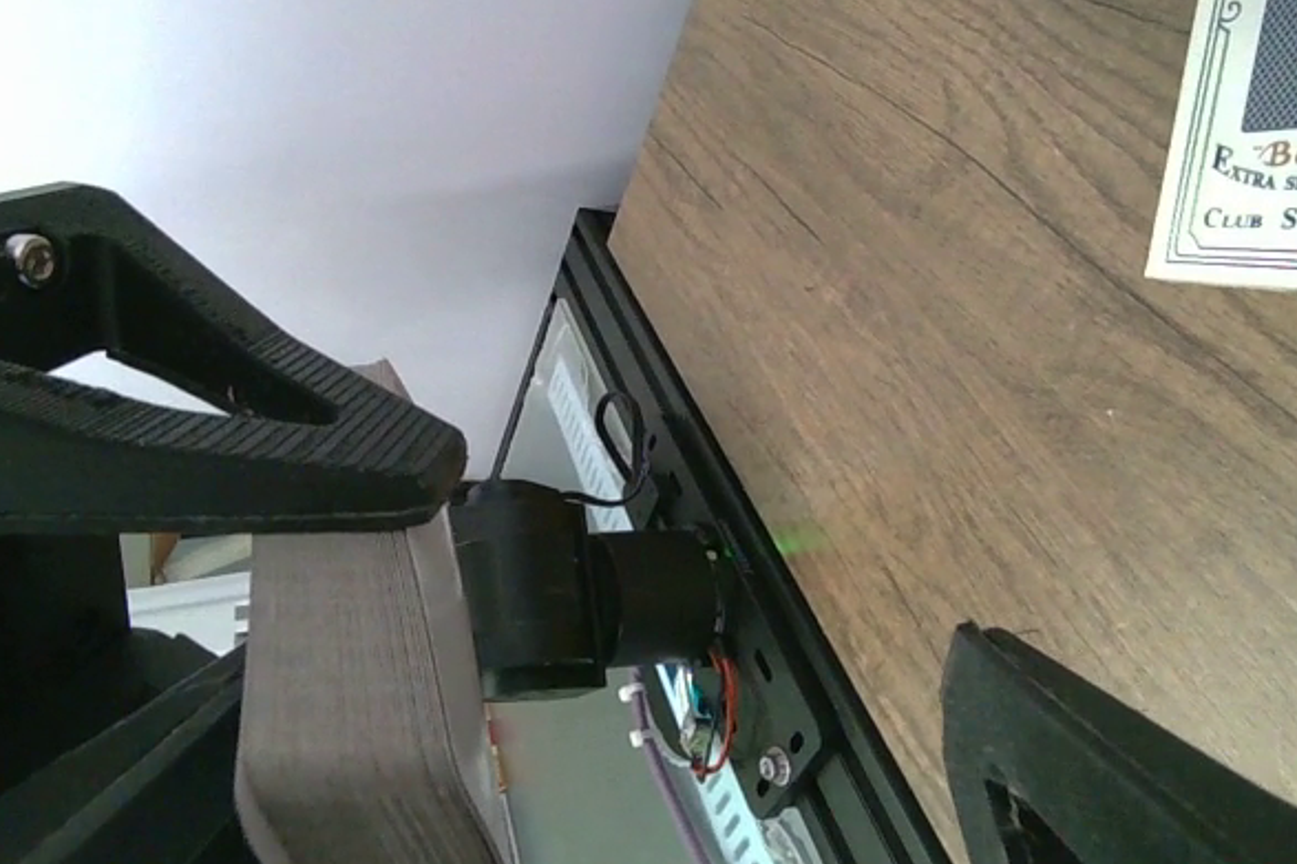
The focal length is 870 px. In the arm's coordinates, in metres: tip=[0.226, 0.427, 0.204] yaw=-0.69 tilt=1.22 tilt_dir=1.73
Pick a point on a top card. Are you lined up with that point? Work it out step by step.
Top card: pixel (1245, 206)
Going straight down, the gripper lands: right of the image
Gap right in the image ≈ -0.014 m
Gap up in the image ≈ 0.094 m
Image right, in the arm's axes = (cos(yaw), sin(yaw)) = (cos(-0.69), sin(-0.69)) = (0.771, -0.637)
Image up, in the arm's axes = (-sin(yaw), cos(yaw)) = (0.637, 0.771)
Move = gap right × image right + gap up × image up = -0.014 × (0.771, -0.637) + 0.094 × (0.637, 0.771) = (0.049, 0.081) m
Goal = tip + move = (0.226, 0.427) + (0.049, 0.081) = (0.275, 0.508) m
Distance to move = √(0.049² + 0.081²) = 0.095 m
Lined up (within 0.02 m)? 0.095 ≥ 0.02, so no
